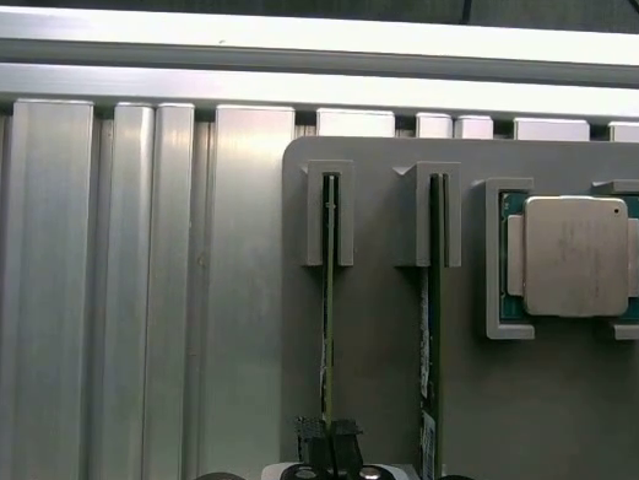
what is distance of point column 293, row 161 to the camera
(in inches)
7.3
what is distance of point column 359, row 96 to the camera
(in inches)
7.7
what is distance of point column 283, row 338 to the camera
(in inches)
7.2
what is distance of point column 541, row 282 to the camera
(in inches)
6.8
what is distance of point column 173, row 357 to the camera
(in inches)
7.2
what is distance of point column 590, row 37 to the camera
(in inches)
8.1
